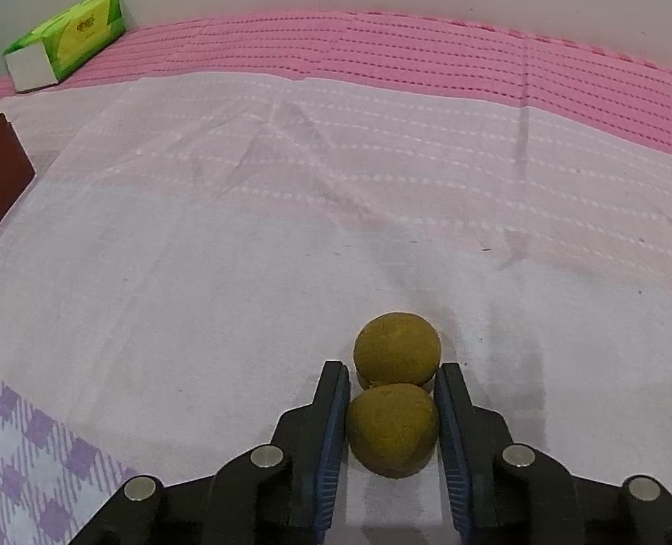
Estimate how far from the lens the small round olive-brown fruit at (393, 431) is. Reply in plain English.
10.1 centimetres.
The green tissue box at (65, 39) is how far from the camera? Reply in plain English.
About 34.2 centimetres.
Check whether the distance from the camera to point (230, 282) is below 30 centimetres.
Yes
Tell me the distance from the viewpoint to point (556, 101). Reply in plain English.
It's about 22.9 centimetres away.
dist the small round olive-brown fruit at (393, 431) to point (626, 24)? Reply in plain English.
Around 38.5 centimetres, point to point.
